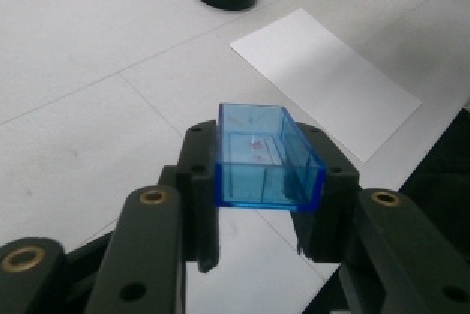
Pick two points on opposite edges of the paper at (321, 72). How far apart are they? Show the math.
Real size ≈ 14.6 cm
Edges: (266, 26), (393, 132)
Size in the image = √((393 − 266)² + (132 − 26)²) = 165 px
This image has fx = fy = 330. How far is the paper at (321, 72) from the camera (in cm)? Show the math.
Depth = focal length × real size / size in the image = 330 × 14.6 / 165 = 29.2 cm
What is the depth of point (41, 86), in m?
0.213
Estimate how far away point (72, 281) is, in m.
0.064
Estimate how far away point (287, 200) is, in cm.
8.5
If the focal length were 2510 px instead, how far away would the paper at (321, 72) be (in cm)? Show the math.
Depth = focal length × real size / size in the image = 2510 × 14.6 / 165 = 222.1 cm
